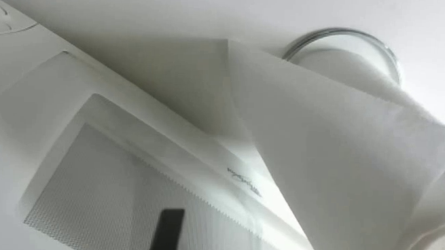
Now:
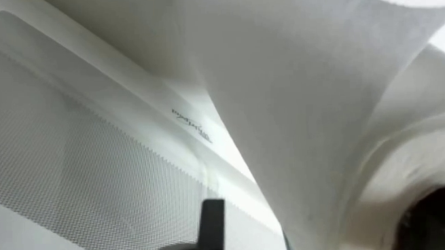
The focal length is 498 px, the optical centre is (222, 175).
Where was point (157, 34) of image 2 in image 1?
[212, 99]
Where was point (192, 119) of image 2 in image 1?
[244, 176]
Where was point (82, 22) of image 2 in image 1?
[148, 89]
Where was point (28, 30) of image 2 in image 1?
[111, 107]
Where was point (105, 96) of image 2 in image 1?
[171, 158]
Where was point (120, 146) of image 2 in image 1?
[184, 202]
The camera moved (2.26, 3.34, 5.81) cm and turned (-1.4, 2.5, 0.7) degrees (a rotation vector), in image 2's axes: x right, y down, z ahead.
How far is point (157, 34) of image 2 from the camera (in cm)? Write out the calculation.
Match in image 1: (212, 99)
Lens distortion: small
Corrected for the turn = (212, 99) rotated by (1.4, -2.5, -0.7) degrees = (189, 87)
Parallax in y = 87 − 34 = 53 px
Pixels from centre = 87 − 175 = -88 px
Depth = (focal length × move down − pixels from centre × move ahead) / parallax = (498 × 3.34 − (-88) × 5.81) / 53 = (1663.32 − (-511.28)) / 53 = 2174.6 / 53 = 41.0 cm
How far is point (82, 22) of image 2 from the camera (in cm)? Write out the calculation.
Match in image 1: (148, 89)
Lens distortion: small
Corrected for the turn = (148, 89) rotated by (1.4, -2.5, -0.7) degrees = (124, 77)
Parallax in y = 77 − 22 = 55 px
Pixels from centre = 77 − 175 = -98 px
Depth = (focal length × move down − pixels from centre × move ahead) / parallax = (498 × 3.34 − (-98) × 5.81) / 55 = (1663.32 − (-569.38)) / 55 = 2232.7 / 55 = 40.6 cm
